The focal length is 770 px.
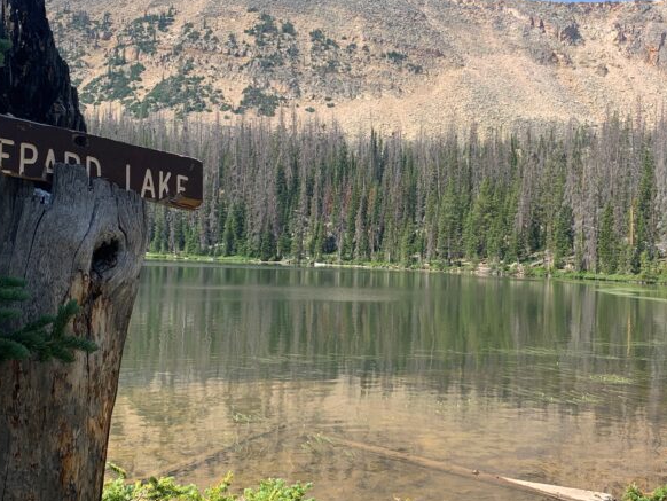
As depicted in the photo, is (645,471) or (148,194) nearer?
(148,194)

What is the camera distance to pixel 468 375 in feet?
65.4

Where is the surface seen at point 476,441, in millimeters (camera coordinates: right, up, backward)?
(2526, -3375, -13429)

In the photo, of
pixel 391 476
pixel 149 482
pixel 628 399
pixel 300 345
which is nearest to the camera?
pixel 149 482

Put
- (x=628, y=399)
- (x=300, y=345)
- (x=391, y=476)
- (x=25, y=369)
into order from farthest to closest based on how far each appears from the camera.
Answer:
(x=300, y=345) > (x=628, y=399) > (x=391, y=476) > (x=25, y=369)

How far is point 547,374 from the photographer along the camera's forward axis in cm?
2016

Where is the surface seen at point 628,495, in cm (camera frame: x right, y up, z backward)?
(315, -262, -799)

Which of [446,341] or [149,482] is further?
[446,341]

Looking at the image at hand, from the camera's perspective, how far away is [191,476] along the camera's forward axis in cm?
1115

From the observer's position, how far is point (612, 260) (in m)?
74.9

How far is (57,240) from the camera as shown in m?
2.87

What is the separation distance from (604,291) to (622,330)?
26389 mm

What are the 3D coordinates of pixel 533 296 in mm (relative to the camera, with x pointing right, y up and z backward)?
(12981, -2984, -48813)

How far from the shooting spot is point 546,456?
1246 cm

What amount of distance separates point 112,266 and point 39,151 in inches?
19.5

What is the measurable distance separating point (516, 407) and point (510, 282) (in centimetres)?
5229

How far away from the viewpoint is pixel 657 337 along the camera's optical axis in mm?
27708

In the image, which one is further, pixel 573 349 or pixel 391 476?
pixel 573 349

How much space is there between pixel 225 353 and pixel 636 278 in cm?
5650

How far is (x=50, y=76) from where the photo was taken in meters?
3.47

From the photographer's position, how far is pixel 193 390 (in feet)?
57.0

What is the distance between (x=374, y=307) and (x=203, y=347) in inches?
604

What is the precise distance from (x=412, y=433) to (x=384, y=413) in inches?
65.4
